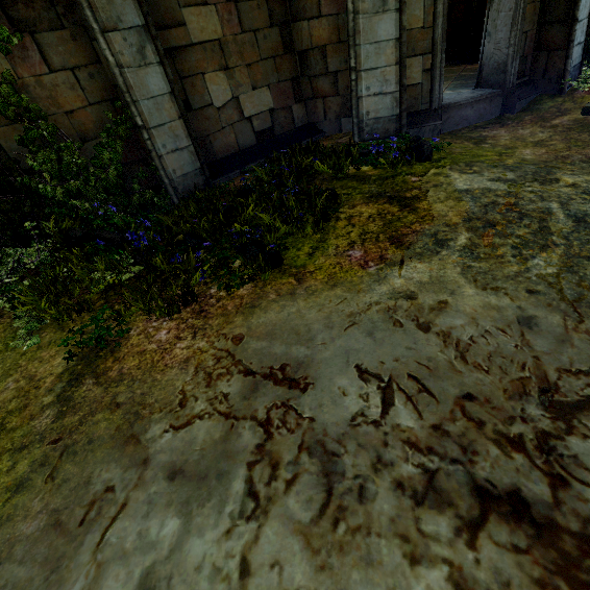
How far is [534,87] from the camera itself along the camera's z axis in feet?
23.0

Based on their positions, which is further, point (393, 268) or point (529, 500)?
point (393, 268)

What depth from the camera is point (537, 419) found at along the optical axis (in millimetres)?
1996

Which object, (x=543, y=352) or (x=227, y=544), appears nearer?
(x=227, y=544)

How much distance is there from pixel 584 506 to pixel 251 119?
22.4ft

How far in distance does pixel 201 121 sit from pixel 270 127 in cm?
146

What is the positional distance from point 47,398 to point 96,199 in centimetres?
311

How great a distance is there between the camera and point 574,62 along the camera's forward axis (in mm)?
6590

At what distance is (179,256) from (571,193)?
4732mm

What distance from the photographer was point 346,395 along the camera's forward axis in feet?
7.74

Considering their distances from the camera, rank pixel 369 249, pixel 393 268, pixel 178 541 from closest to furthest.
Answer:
pixel 178 541 < pixel 393 268 < pixel 369 249

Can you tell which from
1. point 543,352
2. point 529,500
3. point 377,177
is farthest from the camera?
point 377,177

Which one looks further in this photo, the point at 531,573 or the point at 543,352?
the point at 543,352

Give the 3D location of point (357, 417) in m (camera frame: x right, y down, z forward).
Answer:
(0.41, 0.80, 2.23)

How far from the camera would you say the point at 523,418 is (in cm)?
202

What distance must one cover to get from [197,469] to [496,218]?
3778mm

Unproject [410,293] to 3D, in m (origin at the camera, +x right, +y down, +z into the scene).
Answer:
(1.05, -0.02, 2.99)

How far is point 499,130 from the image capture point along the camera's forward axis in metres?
6.44

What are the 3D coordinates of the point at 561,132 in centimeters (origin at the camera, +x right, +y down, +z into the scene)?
(480, -293, 567)

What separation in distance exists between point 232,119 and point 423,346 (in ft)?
18.1

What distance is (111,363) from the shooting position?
3018 millimetres

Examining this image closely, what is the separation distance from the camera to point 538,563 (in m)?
1.55

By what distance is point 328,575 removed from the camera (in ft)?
5.48
